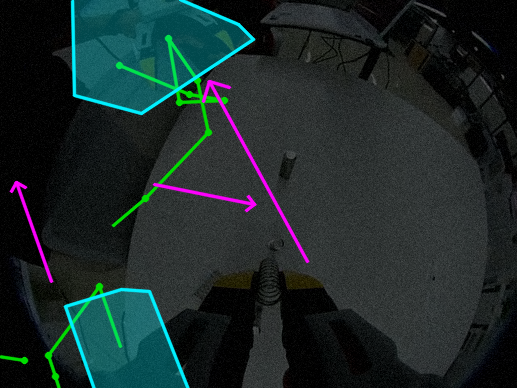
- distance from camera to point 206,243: 0.22 meters
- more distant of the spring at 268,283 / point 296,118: point 296,118
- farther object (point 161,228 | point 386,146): point 386,146
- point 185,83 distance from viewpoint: 0.29 meters
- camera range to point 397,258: 0.21 meters
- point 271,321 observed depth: 0.19 meters
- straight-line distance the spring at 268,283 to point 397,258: 0.25 meters
